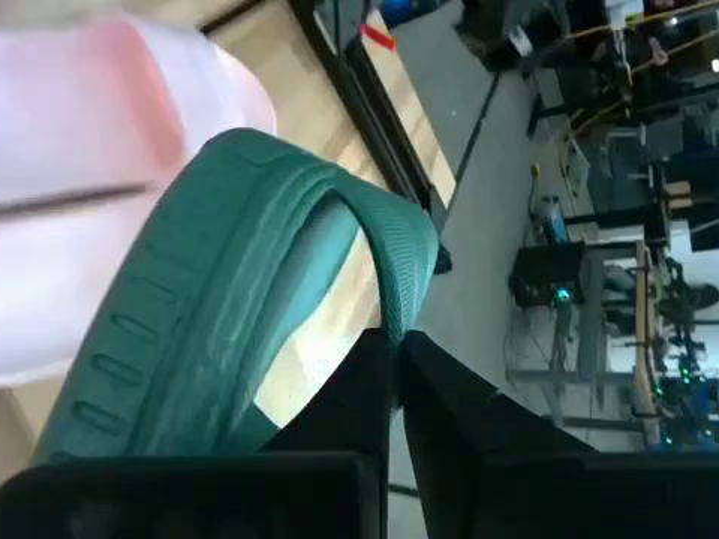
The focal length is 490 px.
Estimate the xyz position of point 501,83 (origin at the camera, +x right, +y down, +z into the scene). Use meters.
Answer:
(1.050, -1.385, 3.618)

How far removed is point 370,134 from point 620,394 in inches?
136.06

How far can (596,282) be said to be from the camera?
10.860 feet

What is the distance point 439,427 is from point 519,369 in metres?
3.46

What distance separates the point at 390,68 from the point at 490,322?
8.483 ft

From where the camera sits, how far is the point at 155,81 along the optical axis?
26.9cm

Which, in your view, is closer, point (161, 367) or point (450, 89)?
point (161, 367)

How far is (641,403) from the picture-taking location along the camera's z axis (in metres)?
2.94

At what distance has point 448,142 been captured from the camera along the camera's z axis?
9.254ft

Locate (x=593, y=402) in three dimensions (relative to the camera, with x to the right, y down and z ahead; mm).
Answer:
(1670, 946, 3480)

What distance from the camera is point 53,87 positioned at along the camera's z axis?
0.26 metres

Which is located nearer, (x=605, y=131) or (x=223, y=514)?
(x=223, y=514)

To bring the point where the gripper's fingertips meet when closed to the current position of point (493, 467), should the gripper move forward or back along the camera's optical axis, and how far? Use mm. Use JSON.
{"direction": "back", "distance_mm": 52}

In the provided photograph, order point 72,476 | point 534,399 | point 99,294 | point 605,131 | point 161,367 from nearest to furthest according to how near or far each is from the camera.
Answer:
point 72,476 < point 161,367 < point 99,294 < point 534,399 < point 605,131

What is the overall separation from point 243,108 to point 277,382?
219 millimetres

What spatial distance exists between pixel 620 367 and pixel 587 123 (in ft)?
7.76

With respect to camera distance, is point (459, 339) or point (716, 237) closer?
point (459, 339)

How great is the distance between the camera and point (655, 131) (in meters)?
4.34

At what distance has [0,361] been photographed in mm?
224

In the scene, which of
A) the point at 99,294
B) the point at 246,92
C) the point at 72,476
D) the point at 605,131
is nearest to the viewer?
the point at 72,476

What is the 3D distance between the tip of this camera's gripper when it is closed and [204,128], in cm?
23.1

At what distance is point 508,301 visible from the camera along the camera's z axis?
336.1cm

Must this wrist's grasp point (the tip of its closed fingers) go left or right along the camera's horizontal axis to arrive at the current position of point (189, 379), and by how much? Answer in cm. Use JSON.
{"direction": "left", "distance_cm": 4.1}

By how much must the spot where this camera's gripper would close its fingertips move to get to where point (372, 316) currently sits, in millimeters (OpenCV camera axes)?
(5, 40, 491)

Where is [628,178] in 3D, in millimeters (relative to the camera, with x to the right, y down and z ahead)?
(2546, -858, 4610)

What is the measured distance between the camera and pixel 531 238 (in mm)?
3872

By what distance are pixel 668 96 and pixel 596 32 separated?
1.01 meters
